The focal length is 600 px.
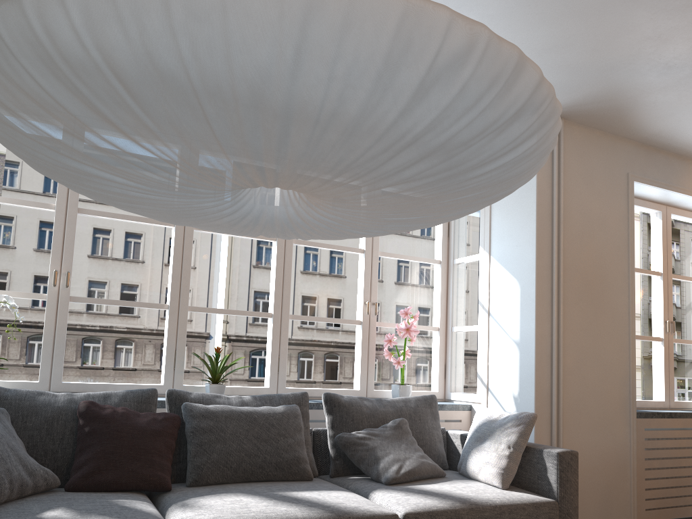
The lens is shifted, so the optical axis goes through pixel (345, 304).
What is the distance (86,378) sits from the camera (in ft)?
178

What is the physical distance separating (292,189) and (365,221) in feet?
0.98

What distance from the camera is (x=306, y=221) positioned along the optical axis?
177 centimetres

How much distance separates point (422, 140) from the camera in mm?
1205

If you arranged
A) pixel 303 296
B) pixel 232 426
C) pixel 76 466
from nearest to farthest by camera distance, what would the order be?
pixel 76 466, pixel 232 426, pixel 303 296

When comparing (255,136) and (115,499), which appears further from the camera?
(115,499)

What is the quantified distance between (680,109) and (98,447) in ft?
13.1

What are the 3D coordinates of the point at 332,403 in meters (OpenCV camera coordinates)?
(-0.08, 0.59, 3.55)

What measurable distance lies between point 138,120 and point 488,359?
11.4ft

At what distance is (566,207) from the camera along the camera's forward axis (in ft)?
13.4

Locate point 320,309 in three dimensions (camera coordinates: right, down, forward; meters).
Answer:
(-2.30, 0.43, 54.14)

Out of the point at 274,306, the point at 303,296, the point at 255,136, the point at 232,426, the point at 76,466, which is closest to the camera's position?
the point at 255,136

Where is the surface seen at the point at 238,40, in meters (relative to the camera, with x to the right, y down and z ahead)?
(-0.17, -0.42, 0.96)

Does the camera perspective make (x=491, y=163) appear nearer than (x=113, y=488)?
Yes

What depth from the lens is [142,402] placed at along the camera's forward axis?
3055mm

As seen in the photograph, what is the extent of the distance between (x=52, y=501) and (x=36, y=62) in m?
1.95

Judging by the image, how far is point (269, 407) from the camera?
10.7ft

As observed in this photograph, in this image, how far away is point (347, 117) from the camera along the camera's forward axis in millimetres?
1103

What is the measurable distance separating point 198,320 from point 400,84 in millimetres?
56763

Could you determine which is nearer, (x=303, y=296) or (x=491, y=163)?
(x=491, y=163)

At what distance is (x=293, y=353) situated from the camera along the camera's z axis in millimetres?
53649

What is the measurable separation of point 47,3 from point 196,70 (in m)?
0.25

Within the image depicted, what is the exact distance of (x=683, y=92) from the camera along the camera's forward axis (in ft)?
12.0
